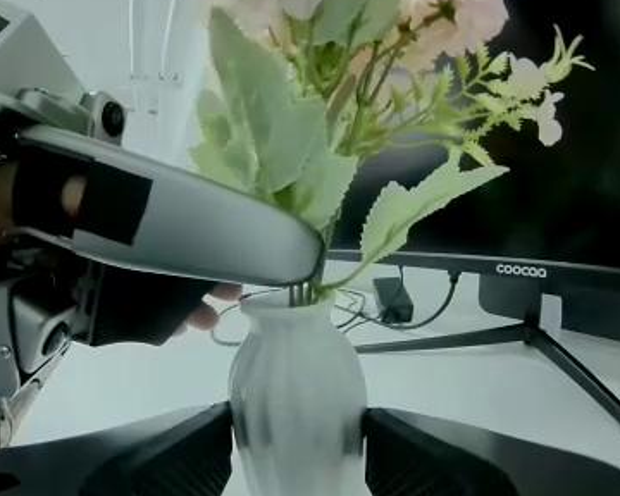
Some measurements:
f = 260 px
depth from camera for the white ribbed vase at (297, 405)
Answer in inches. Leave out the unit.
3
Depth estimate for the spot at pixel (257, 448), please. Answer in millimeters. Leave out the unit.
75
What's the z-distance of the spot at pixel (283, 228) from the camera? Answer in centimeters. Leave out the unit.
7
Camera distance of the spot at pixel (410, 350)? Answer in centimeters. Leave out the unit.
29
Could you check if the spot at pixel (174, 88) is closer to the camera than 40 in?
No
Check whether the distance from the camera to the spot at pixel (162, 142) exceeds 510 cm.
No
